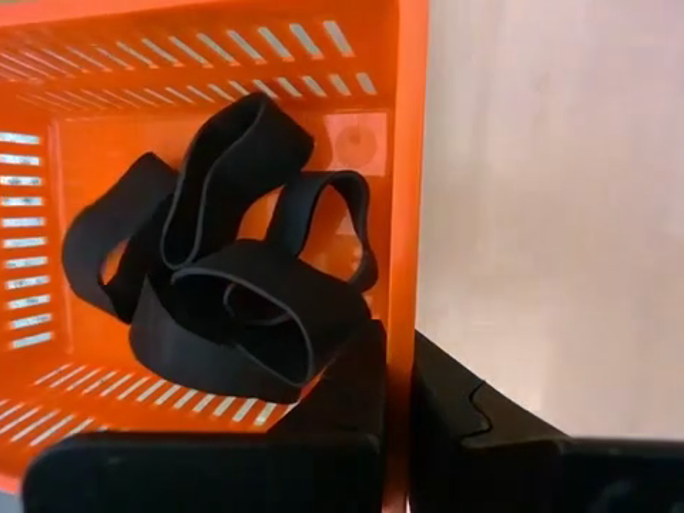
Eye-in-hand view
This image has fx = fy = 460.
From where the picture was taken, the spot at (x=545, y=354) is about 0.269 meters away.
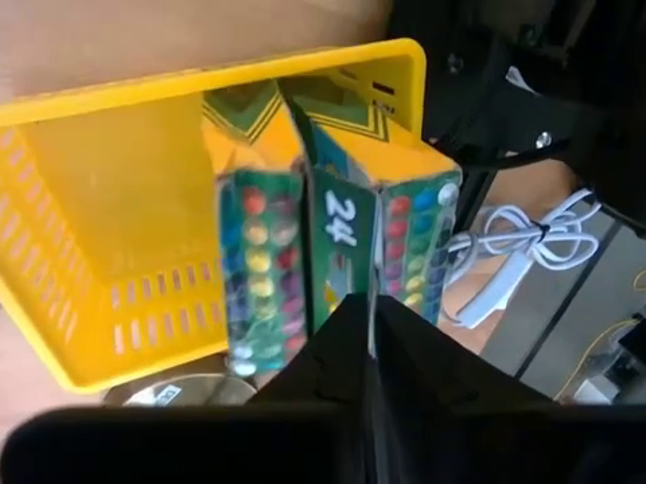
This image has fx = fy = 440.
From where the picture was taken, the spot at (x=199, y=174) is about 0.199 meters away.
